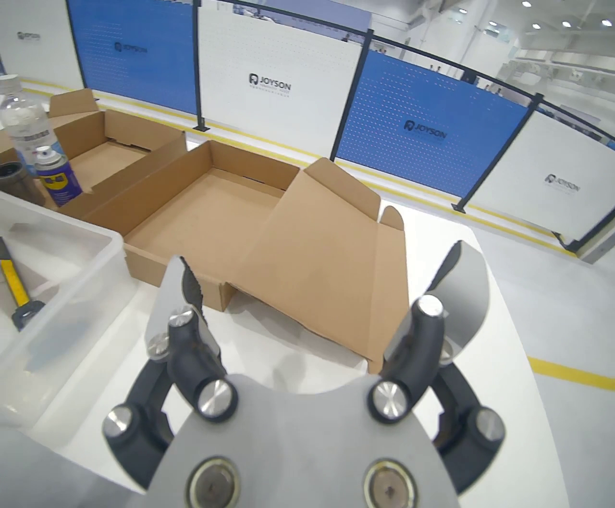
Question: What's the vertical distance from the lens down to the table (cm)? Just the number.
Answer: 30.1

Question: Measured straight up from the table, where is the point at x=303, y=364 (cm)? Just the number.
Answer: 0.0

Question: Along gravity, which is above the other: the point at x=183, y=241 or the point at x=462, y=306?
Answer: point at x=462, y=306

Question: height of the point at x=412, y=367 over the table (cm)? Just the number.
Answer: 23.5

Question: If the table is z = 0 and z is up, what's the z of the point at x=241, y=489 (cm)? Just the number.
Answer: 23.3

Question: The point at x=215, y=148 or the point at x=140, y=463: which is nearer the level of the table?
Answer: point at x=215, y=148

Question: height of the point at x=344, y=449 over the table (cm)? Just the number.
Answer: 23.6

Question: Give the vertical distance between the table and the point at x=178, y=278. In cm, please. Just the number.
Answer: 21.1

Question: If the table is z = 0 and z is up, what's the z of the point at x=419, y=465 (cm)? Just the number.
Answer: 24.0

